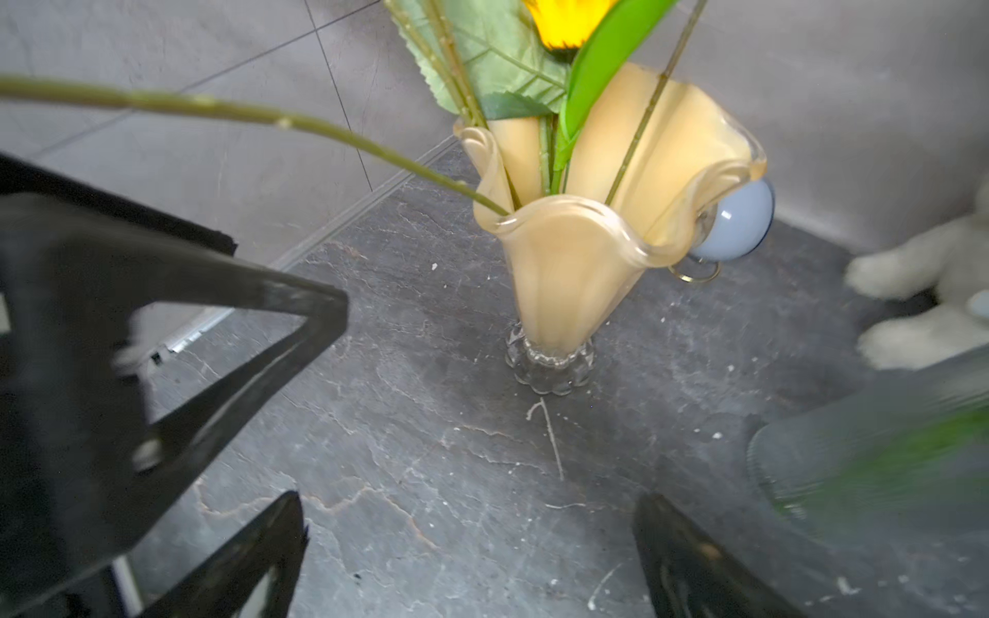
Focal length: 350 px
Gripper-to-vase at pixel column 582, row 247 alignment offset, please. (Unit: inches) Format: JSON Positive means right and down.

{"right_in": 1.8, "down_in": -1.6}

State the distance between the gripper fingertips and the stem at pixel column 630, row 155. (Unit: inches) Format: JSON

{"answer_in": 8.3}

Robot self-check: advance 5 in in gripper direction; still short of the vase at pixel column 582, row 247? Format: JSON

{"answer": false}

